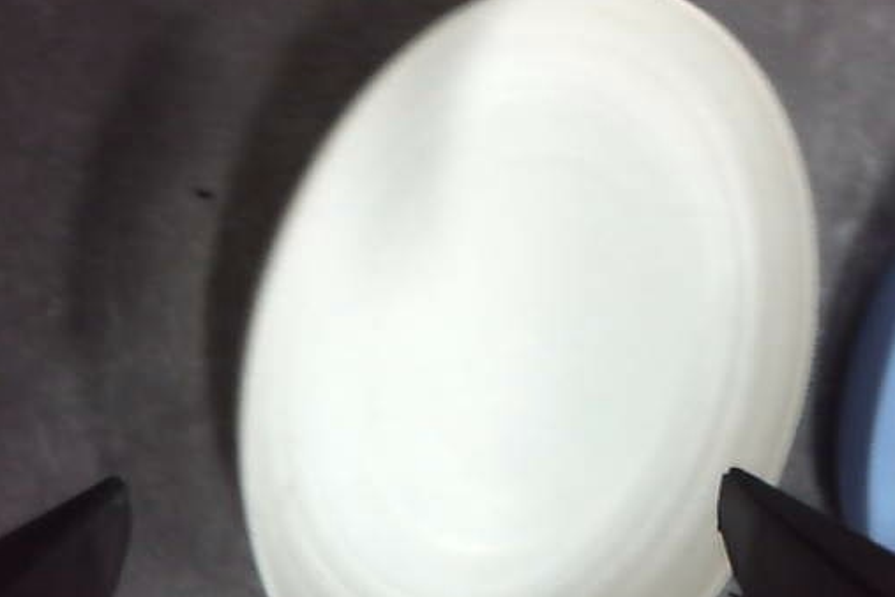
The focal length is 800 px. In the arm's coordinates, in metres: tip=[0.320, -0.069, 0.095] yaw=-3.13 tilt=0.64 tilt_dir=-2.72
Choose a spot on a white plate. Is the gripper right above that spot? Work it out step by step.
White plate: pixel (530, 345)
Going straight down, the gripper lands at: (271, 412)
Offset right in the image ~ 0.087 m
Offset up in the image ~ 0.004 m
Image right, in the arm's axes = (cos(yaw), sin(yaw)) = (cos(-3.13), sin(-3.13)) = (-1.000, -0.012)
Image up, in the arm's axes = (-sin(yaw), cos(yaw)) = (0.012, -1.000)
Move = offset right * image right + offset up * image up = 0.087 * (-1.000, -0.012) + 0.004 * (0.012, -1.000) = (-0.087, -0.005) m
Target = tip + move = (0.320, -0.069) + (-0.087, -0.005) = (0.233, -0.074) m
Distance to move = sqrt((-0.087)**2 + (-0.005)**2) = 0.087 m
Lined up (within 0.02 m)? 0.087 >= 0.02, so no
